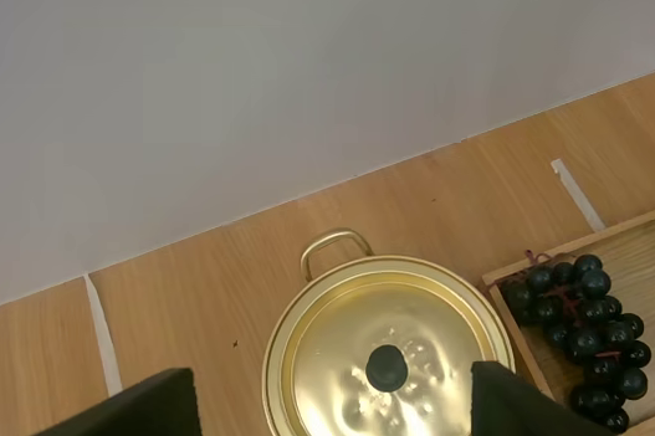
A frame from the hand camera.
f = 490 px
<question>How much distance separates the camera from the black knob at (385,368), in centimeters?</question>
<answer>It's roughly 31.1 centimeters from the lens.</answer>
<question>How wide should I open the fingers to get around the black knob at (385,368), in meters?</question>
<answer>Around 0.027 meters across.</answer>
